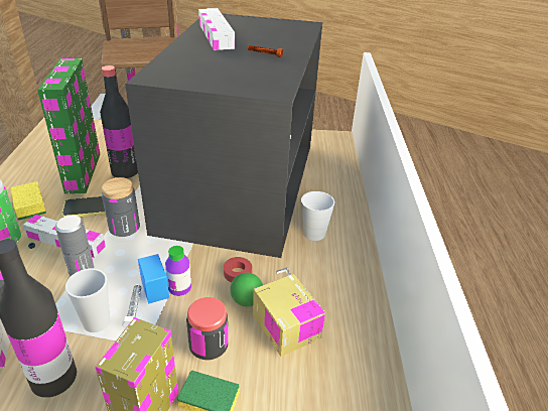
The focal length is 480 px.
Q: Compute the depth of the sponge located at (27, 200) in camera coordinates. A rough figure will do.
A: 116 cm
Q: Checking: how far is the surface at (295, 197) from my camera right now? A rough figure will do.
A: 126 cm
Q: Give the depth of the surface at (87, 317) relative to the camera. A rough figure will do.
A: 87 cm
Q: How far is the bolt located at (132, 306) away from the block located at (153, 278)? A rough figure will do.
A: 7 cm
